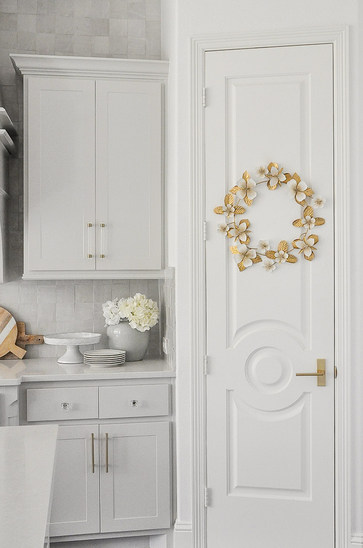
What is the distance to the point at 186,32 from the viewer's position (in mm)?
2637

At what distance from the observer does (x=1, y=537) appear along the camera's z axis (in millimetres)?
1027

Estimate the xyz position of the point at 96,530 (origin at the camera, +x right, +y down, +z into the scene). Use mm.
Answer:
(-418, 1262, 2711)

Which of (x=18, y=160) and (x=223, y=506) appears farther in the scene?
(x=18, y=160)

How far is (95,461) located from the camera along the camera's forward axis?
272 cm

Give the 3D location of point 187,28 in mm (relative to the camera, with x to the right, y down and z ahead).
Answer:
(29, -1185, 2635)

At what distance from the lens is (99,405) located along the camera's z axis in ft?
8.98

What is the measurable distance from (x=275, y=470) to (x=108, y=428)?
0.84m

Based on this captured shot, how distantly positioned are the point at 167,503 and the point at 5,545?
190cm

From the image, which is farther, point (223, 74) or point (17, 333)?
point (17, 333)

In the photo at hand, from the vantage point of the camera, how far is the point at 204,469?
2.68 metres

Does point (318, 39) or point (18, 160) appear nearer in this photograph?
point (318, 39)

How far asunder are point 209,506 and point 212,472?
6.6 inches

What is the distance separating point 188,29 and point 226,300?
1.33 metres

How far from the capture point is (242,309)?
265 cm

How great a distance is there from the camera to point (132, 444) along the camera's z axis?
108 inches

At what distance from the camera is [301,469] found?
8.62ft

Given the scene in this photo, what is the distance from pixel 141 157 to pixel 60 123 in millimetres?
460

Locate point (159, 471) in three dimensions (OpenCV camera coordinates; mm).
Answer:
(-112, 990, 2755)

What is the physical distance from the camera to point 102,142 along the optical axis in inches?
117

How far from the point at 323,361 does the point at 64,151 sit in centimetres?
172
